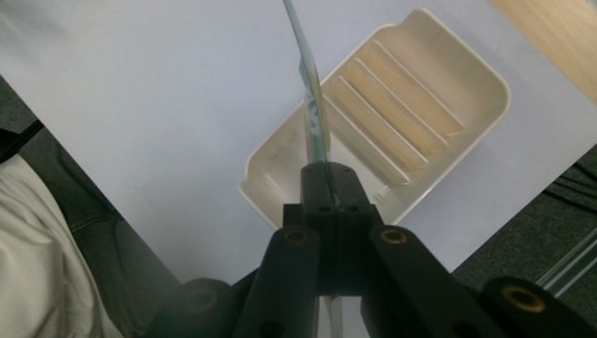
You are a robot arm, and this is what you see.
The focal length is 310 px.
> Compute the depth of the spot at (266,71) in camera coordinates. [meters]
The depth of the spot at (266,71) is 0.371 meters.
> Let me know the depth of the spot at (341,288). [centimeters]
The spot at (341,288) appears at a camera distance of 8.6 centimeters.
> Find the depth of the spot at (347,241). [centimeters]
Measured from the camera, the spot at (347,241) is 8.6 centimeters away.
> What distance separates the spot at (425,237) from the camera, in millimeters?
The distance from the camera to the spot at (425,237) is 357 millimeters.
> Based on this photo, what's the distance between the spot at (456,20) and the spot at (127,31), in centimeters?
From the spot at (456,20) to the spot at (127,31) it is 40.3 centimeters.
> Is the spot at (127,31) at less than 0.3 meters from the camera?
No.
